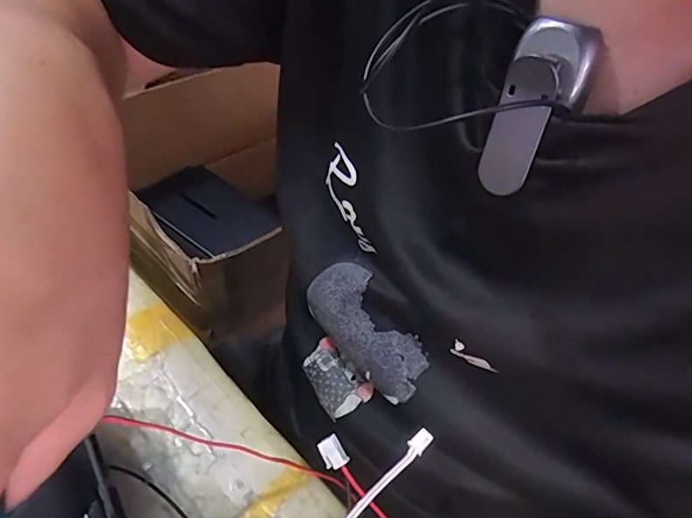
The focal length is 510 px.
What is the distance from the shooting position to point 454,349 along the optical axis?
0.709 ft

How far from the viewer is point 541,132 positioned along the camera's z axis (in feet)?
0.52

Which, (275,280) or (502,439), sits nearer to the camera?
(502,439)

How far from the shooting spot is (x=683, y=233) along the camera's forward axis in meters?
0.16

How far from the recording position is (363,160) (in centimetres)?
23.6

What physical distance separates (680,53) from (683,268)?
0.07 meters

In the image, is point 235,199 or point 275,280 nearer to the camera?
point 275,280

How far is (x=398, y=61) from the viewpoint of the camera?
179 millimetres

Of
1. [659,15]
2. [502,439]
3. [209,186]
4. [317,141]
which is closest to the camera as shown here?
[659,15]

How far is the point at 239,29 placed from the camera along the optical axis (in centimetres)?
27.6

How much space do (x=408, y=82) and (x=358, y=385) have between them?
0.18 m

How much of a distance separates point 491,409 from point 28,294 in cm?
19.2

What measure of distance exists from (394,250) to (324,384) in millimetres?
120

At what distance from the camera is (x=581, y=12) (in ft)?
0.52

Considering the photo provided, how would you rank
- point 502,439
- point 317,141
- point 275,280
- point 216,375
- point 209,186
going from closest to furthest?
point 502,439
point 317,141
point 216,375
point 275,280
point 209,186

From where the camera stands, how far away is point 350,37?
24.0cm

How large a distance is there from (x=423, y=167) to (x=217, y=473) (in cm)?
18.4

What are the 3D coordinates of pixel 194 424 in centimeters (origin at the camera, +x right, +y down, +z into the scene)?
(-8.2, 9.0, 27.6)

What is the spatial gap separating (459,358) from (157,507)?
161mm

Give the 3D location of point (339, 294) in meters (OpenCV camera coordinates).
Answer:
(-0.003, 0.019, 0.267)

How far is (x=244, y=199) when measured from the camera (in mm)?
1093

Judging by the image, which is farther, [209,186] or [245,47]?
[209,186]

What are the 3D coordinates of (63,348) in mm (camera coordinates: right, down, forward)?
(-62, 20, 113)
